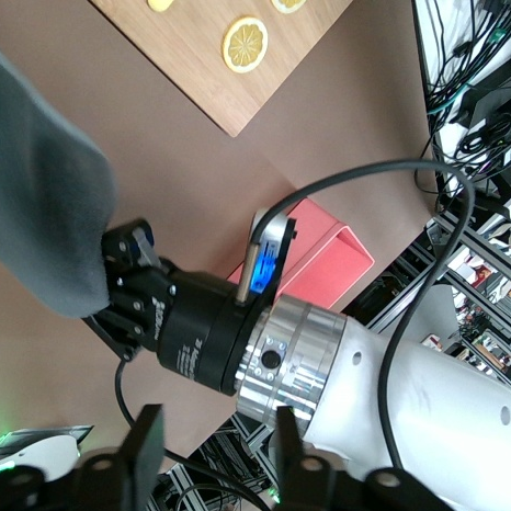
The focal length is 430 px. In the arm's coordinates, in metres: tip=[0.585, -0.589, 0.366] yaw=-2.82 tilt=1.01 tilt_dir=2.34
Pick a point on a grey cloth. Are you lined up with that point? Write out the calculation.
Grey cloth: pixel (34, 181)
Where the gripper would land if lowered vertically: (53, 169)
Offset right in the image ≈ -0.013 m
Offset up in the image ≈ -0.007 m
Image right, in the arm's axes = (cos(yaw), sin(yaw)) = (cos(-2.82), sin(-2.82)) = (-0.949, -0.316)
Image up, in the arm's axes = (-sin(yaw), cos(yaw)) = (0.316, -0.949)
Move = offset right * image right + offset up * image up = -0.013 * (-0.949, -0.316) + (-0.007) * (0.316, -0.949) = (0.010, 0.011) m
New position = tip + move = (0.585, -0.589) + (0.010, 0.011) = (0.595, -0.578) m
Length of the move = sqrt(0.010^2 + 0.011^2) = 0.015 m
Lined up (within 0.02 m)? 0.015 < 0.02, so yes
